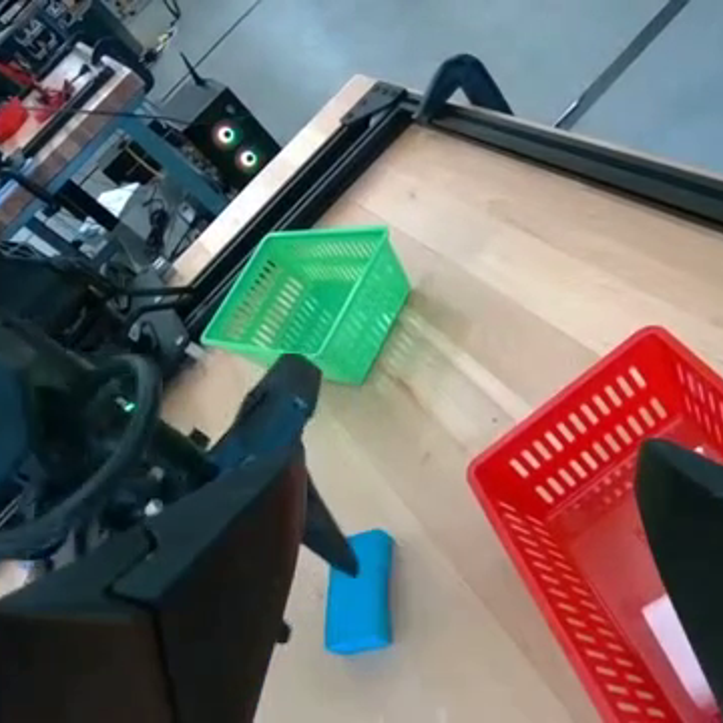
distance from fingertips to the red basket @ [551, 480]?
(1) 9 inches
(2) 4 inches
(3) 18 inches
(1) 9 inches
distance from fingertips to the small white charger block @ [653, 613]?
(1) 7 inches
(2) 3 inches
(1) 7 inches
